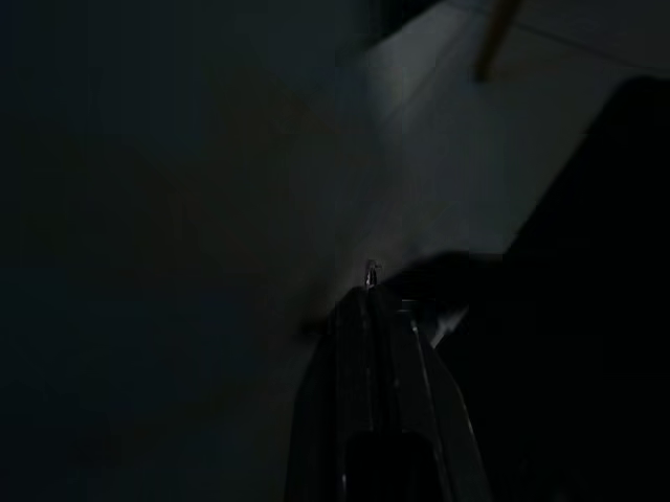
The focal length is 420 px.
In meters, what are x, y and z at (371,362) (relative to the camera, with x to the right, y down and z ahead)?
(0.007, 0.020, 0.079)

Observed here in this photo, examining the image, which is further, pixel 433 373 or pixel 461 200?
pixel 461 200

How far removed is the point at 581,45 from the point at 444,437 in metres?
0.988

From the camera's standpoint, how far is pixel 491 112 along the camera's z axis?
2.712 ft

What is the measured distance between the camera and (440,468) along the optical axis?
6.3 centimetres

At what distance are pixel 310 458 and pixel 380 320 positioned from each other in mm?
32

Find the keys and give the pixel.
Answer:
(370,273)

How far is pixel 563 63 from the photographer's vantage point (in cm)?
81.9

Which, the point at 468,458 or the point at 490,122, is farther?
the point at 490,122

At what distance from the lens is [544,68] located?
2.708 feet

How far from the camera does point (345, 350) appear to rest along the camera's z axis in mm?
81

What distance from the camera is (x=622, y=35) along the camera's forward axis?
2.654ft

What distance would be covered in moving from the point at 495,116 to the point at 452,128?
85mm

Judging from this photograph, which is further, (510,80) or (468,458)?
(510,80)

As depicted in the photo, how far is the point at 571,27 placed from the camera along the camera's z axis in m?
0.834

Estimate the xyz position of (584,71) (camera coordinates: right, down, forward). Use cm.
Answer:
(47.9, -35.1, 80.6)

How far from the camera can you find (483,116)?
2.715ft
